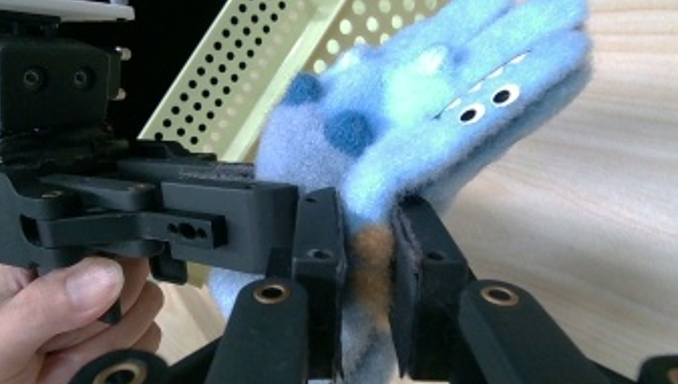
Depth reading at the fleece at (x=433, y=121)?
About 9.9 centimetres
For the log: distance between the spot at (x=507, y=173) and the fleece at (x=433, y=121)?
About 14.8 centimetres
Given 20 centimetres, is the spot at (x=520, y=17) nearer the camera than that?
Yes
